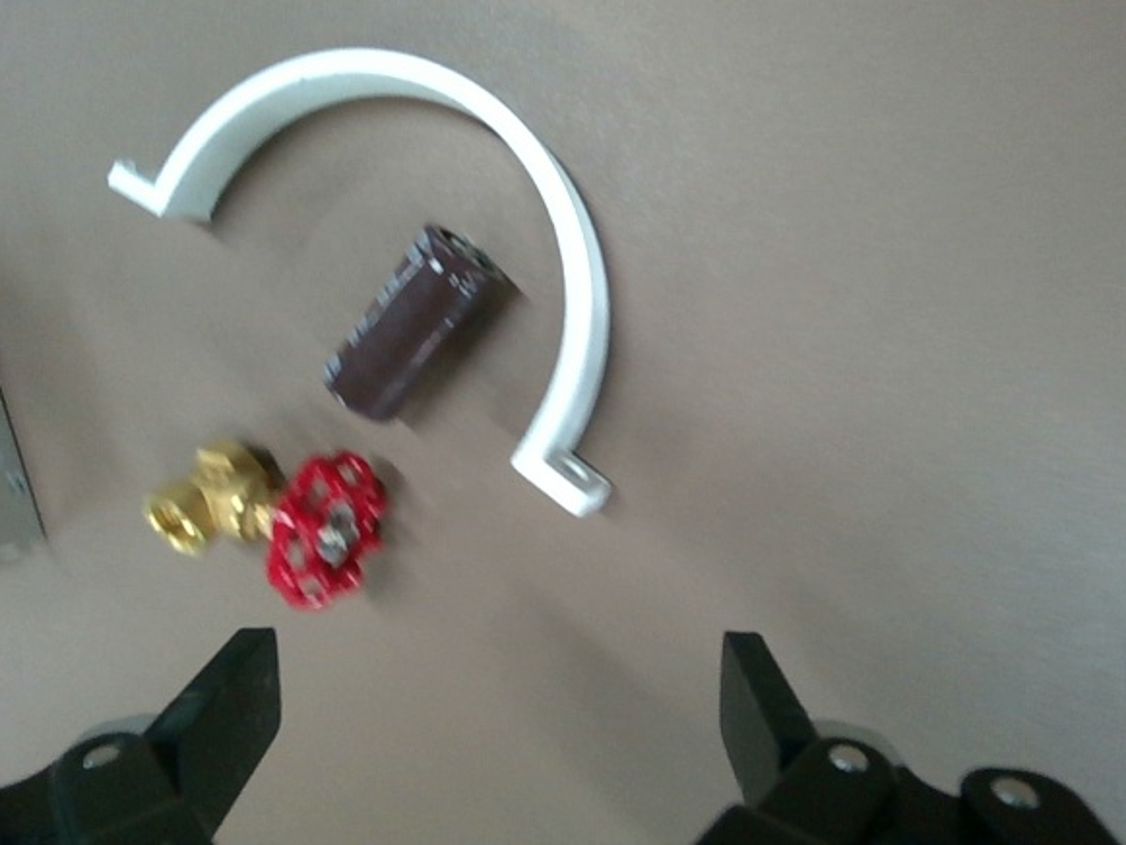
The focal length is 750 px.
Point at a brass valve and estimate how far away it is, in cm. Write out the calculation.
Position in the image: (227, 497)
Endpoints: (175, 547), (263, 463)
Size in pixels = sqrt((263 - 175)^2 + (547 - 463)^2) = 122 px
Actual size ≈ 4.0 cm
Depth = focal length * actual size / size in pixels = 750 * 4.0 / 122 = 24.6 cm
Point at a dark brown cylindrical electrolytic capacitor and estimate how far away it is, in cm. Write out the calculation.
Position in the image: (444, 281)
Endpoints: (376, 299), (439, 348)
Size in pixels = sqrt((439 - 376)^2 + (348 - 299)^2) = 80 px
Actual size ≈ 2.4 cm
Depth = focal length * actual size / size in pixels = 750 * 2.4 / 80 = 22.5 cm
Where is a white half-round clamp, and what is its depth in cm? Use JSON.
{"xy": [297, 88], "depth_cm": 24.3}
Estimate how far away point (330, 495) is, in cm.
23.6
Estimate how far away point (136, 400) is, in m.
0.293
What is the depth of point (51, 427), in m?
0.305
